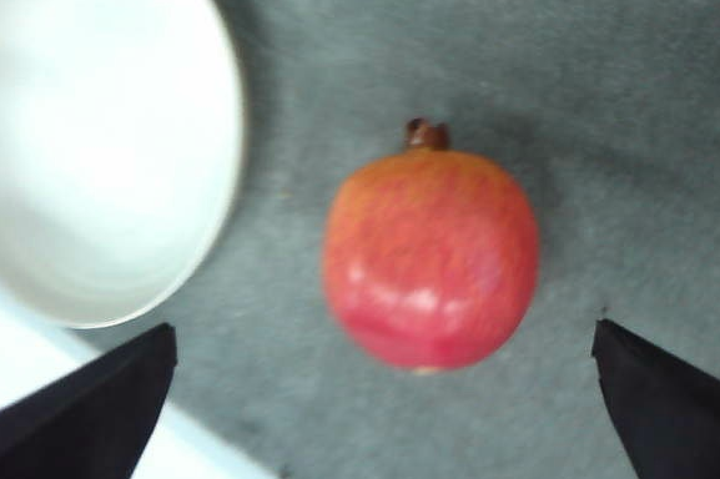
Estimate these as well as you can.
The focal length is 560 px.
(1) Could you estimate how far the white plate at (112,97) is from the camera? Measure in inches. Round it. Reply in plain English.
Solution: Relative to the camera, the white plate at (112,97) sits at a depth of 12 in.
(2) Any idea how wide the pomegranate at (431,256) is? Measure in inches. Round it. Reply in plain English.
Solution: The span of the pomegranate at (431,256) from edge to edge is 3 in.
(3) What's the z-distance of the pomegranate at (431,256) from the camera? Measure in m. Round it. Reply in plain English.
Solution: Seen from the camera, the pomegranate at (431,256) lies at a depth of 0.17 m.
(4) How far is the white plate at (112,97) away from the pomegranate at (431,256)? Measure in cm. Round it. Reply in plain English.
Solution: Measured point to point, the white plate at (112,97) and the pomegranate at (431,256) are 22 cm apart.
